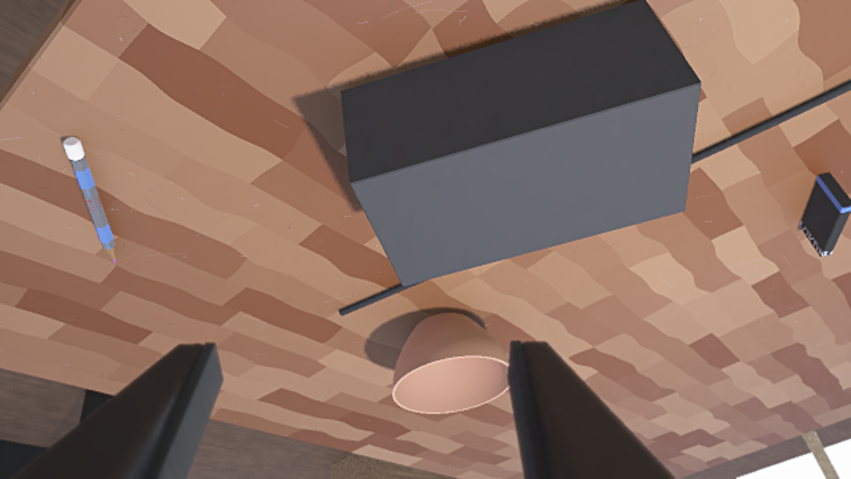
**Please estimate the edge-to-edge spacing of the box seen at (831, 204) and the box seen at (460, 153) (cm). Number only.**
19

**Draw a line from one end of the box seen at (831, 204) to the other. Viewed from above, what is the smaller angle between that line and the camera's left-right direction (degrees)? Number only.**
76

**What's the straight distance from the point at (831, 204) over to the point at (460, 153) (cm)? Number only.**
36

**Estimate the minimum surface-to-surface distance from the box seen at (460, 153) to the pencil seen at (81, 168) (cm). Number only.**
16

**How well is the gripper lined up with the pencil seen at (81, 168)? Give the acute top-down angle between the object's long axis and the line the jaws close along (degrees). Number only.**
81

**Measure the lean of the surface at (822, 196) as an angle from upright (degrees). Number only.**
0

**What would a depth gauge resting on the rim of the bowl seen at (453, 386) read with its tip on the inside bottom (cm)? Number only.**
6

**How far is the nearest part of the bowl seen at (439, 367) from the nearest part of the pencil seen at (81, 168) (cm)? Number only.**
25

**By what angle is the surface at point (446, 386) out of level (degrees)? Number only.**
69

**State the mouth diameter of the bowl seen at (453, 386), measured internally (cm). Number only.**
11

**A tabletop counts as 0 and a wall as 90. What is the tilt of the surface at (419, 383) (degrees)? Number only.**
68

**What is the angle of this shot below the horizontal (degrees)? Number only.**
38

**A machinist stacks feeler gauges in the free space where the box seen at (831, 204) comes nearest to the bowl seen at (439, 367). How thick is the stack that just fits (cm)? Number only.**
28

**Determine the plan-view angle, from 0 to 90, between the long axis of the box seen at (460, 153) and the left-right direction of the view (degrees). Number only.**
14

